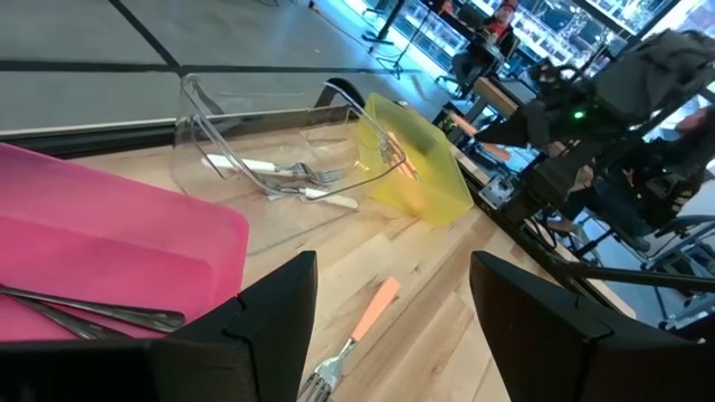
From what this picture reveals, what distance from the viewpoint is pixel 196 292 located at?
319 millimetres

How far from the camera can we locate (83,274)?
0.280 m

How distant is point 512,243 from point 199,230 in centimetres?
61.2

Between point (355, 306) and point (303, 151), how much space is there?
26.5 centimetres

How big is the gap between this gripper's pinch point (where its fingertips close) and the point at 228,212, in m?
0.240

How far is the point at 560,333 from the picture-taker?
0.216 ft

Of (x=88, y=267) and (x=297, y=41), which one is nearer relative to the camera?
(x=88, y=267)

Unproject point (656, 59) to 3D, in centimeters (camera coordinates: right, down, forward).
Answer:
(33.5, -16.4, 40.7)

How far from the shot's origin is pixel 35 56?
1524 millimetres

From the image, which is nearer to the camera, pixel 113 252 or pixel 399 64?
pixel 113 252

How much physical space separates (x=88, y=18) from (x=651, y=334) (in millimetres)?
2555

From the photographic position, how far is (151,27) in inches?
84.41

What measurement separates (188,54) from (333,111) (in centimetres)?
193.3

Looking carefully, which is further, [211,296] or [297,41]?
[297,41]

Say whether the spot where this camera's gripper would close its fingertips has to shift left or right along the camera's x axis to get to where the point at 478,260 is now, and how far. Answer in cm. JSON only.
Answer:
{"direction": "right", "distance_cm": 2.3}

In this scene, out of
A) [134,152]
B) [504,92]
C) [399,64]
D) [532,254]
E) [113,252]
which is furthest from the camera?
[399,64]

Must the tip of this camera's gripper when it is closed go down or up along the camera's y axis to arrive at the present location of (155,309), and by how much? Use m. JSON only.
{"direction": "down", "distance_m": 0.065}

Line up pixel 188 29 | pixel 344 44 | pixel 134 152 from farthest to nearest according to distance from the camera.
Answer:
pixel 344 44
pixel 188 29
pixel 134 152

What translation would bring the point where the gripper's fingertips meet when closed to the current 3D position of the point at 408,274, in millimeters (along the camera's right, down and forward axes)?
(54, 76, 386)

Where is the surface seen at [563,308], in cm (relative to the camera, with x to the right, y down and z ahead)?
(3.9, 2.0, 6.9)

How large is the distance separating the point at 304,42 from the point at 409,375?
11.141 ft

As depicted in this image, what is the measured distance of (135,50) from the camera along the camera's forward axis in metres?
1.915

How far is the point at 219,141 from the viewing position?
328mm

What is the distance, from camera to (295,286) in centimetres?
8.1

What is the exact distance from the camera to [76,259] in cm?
28.5

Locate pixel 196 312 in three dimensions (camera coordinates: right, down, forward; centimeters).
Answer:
(-14.1, 9.2, 30.6)

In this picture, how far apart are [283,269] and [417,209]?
519 mm
